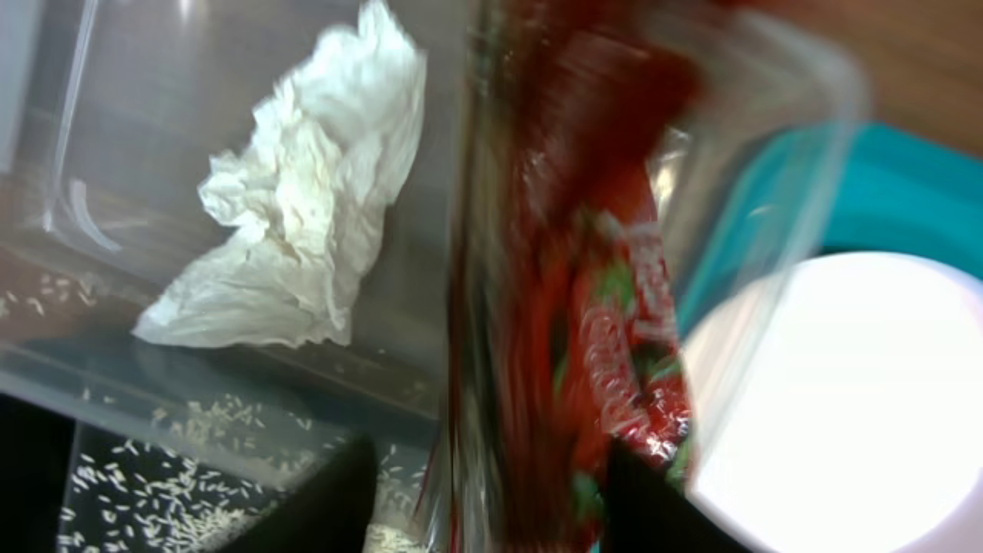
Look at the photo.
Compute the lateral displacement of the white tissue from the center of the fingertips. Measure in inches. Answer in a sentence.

Lining my fingers up with the white tissue takes a sideways move of 3.3 inches to the left.

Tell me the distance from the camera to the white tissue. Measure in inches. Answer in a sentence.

The range from the camera to the white tissue is 8.7 inches.

